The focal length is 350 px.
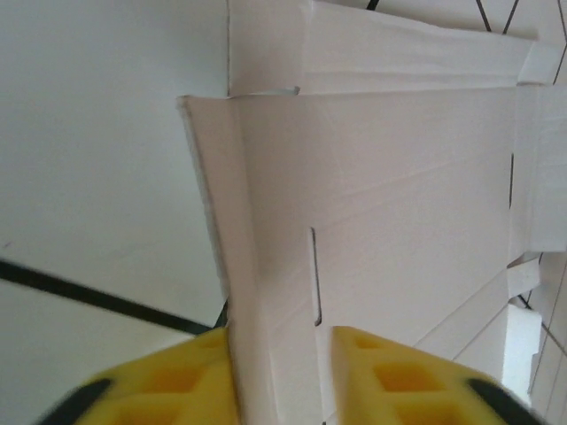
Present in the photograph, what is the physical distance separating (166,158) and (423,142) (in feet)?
0.41

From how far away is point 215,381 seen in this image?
6.4 cm

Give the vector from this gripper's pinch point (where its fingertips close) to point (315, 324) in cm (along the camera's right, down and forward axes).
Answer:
(1.1, 0.7, 3.9)

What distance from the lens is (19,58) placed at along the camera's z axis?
7.0 centimetres

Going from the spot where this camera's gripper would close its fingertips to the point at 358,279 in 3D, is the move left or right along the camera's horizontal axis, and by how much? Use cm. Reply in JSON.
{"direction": "right", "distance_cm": 3.0}

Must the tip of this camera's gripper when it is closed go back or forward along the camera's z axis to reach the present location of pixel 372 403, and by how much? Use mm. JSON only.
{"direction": "back", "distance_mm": 37}

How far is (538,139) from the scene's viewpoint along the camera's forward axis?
0.28 m

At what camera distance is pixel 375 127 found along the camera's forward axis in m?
0.14

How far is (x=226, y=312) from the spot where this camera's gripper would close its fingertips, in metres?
0.02

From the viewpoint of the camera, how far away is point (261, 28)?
10.2 centimetres

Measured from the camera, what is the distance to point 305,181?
11.9 centimetres

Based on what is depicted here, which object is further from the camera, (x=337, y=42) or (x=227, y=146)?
(x=337, y=42)

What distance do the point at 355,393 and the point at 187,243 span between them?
0.06 metres

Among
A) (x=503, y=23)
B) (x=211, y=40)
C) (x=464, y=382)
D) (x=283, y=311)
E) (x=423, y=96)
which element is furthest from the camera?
(x=503, y=23)

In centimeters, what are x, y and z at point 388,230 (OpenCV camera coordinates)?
(4.7, 0.7, 15.5)

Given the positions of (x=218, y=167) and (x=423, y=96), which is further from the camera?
(x=423, y=96)

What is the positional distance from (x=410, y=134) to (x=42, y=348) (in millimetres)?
152

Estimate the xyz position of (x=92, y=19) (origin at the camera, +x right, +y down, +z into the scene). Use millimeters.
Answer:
(-42, -43, 76)

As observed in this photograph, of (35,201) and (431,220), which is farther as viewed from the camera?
(431,220)

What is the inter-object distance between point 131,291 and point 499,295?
268mm

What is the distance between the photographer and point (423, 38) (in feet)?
0.50

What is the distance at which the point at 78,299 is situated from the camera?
0.08 metres

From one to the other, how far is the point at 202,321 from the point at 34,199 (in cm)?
5.4

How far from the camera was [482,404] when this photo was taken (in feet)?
0.18

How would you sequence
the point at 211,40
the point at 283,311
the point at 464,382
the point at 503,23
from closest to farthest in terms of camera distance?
the point at 464,382 → the point at 211,40 → the point at 283,311 → the point at 503,23

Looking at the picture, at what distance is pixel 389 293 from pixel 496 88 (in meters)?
0.15

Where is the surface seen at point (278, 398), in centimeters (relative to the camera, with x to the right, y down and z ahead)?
(-0.1, 6.5, 12.4)
